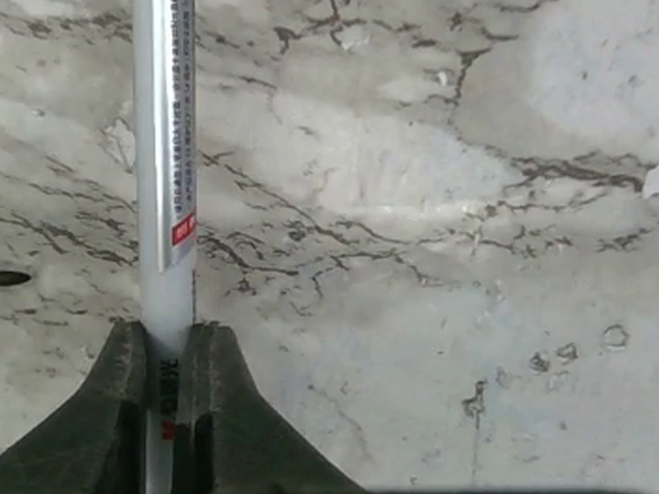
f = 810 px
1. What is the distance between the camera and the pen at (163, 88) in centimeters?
13.3
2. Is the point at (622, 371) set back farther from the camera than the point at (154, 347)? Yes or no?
yes
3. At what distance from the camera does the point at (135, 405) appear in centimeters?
10.1
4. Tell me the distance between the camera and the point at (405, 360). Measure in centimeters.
19.0
